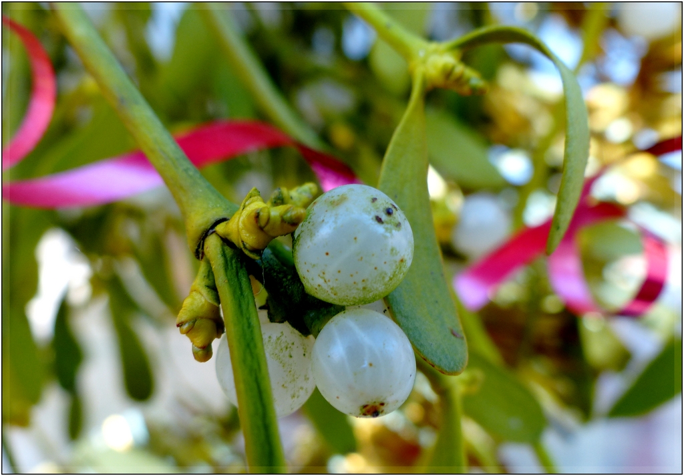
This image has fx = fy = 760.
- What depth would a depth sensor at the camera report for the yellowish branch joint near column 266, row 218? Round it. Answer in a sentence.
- The distance between the lens and the yellowish branch joint near column 266, row 218 is 0.05 m.
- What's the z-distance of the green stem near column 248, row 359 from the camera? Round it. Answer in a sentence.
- The green stem near column 248, row 359 appears at a camera distance of 0.05 m.
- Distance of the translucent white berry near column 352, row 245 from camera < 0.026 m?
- no
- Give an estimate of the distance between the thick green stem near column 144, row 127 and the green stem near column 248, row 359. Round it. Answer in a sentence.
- The real-world distance between the thick green stem near column 144, row 127 and the green stem near column 248, row 359 is approximately 0.02 m.
